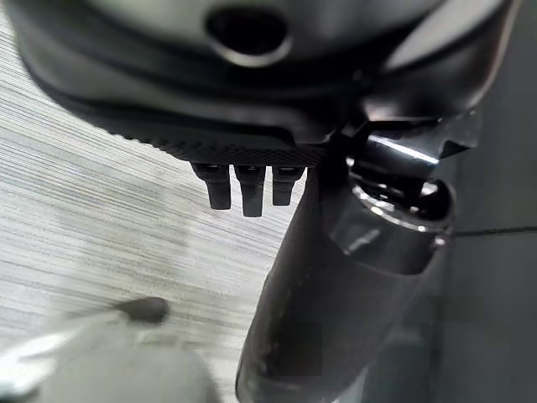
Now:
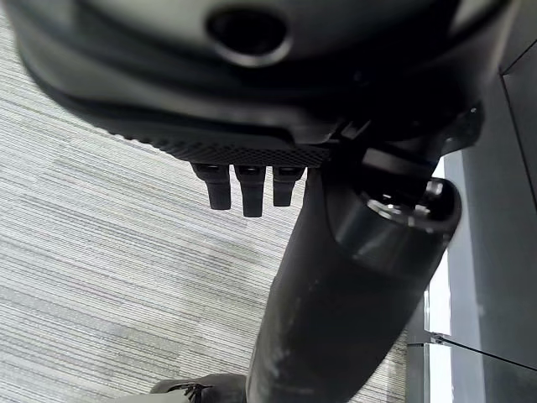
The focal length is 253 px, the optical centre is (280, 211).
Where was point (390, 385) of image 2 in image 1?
hidden
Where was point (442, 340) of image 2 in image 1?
hidden
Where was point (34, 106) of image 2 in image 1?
out of view
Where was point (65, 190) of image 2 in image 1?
hidden
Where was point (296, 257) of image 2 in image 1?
on the gripper
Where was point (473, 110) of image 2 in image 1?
on the gripper
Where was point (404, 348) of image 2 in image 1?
hidden
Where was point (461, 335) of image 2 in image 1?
hidden
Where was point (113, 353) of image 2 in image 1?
[104, 188]
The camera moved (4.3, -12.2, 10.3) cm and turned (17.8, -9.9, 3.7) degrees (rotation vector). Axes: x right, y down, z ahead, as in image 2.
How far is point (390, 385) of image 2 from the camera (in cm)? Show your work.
Same point in image 1: hidden, so can't triangulate
Depth ≈ 57.4 cm
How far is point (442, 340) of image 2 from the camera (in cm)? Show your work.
Same point in image 1: hidden, so can't triangulate
Depth ≈ 48.1 cm
